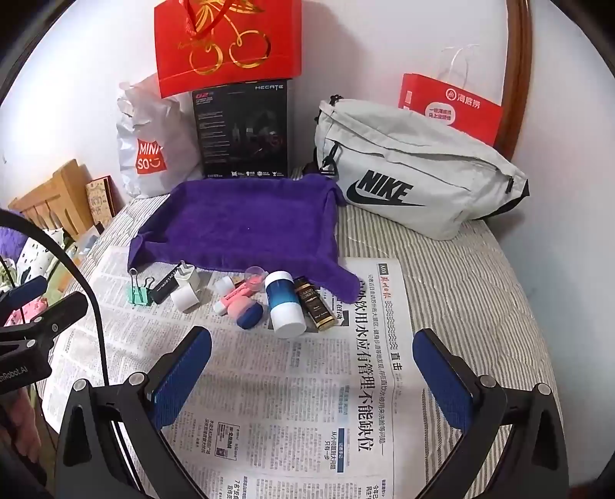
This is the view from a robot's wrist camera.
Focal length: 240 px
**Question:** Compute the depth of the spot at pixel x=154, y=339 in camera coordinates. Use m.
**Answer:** 0.239 metres

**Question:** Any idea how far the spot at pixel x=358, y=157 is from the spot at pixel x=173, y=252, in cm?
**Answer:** 34.1 centimetres

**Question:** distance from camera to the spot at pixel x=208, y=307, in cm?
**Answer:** 28.5 centimetres

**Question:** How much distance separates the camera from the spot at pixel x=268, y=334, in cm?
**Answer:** 26.4 centimetres

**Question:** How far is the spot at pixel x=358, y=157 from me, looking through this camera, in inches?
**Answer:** 14.9 inches

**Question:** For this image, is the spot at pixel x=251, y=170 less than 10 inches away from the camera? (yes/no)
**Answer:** No

